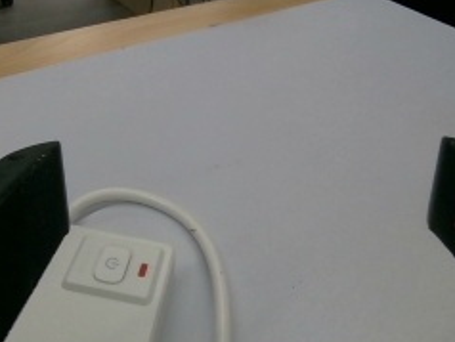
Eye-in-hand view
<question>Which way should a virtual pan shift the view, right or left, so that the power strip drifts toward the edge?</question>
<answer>Right</answer>
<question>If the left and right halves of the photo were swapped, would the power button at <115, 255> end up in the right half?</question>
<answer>Yes</answer>
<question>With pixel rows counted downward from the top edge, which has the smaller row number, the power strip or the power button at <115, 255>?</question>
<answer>The power button</answer>
